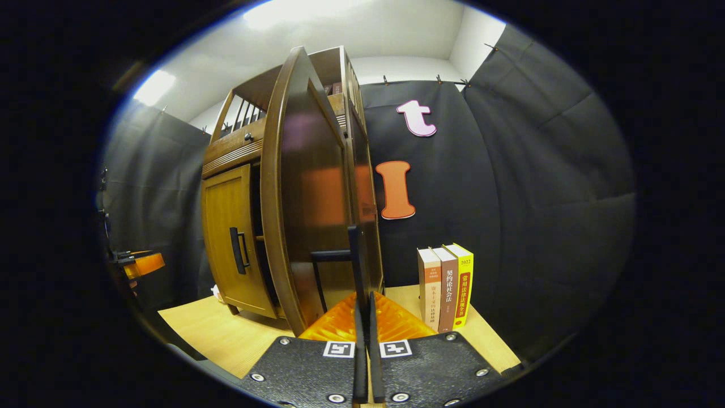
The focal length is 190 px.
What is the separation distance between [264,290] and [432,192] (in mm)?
884

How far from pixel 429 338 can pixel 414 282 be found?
0.94 meters

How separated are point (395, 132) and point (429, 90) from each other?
1.626ft

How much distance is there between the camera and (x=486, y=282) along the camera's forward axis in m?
0.79

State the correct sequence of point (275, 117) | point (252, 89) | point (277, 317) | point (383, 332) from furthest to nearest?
point (252, 89) → point (277, 317) → point (275, 117) → point (383, 332)

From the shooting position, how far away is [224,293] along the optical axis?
18.22 inches

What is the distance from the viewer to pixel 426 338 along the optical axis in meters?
0.06

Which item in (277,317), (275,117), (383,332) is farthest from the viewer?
(277,317)

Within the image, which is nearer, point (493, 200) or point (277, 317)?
point (277, 317)

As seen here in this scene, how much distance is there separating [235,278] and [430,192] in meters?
0.96

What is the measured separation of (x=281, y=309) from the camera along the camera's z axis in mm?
443

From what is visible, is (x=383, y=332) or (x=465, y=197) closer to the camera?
(x=383, y=332)

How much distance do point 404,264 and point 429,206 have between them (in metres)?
0.37

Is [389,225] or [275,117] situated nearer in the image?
[275,117]

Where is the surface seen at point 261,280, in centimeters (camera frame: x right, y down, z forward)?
(-29.0, 23.1, 42.0)

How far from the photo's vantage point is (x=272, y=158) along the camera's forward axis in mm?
121

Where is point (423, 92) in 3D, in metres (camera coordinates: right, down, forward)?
(0.402, -0.896, 0.946)

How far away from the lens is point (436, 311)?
0.40m

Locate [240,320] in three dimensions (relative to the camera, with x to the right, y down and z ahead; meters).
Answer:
(-0.499, 0.512, 0.465)

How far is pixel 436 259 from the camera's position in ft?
1.37

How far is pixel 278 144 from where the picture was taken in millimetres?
121

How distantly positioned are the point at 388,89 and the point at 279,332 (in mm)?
1588

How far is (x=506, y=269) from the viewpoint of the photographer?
725 mm
